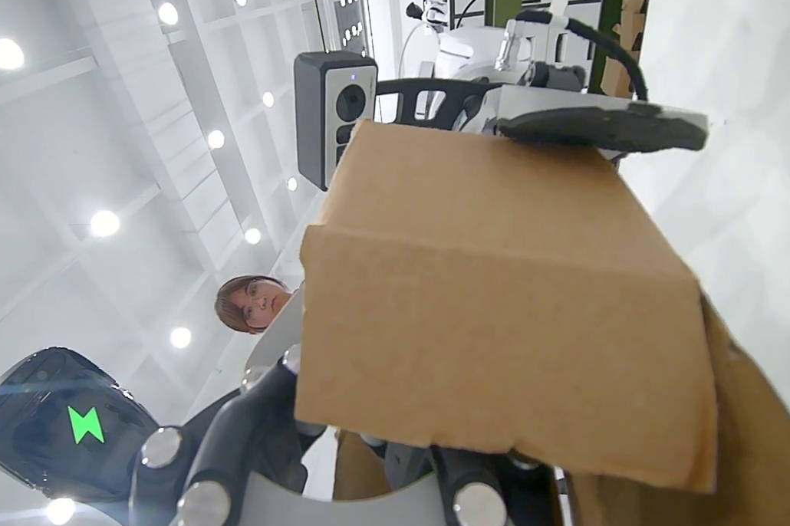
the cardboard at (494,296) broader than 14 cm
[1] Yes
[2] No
[2]
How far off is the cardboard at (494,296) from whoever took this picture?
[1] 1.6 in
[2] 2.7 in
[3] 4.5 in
[2]
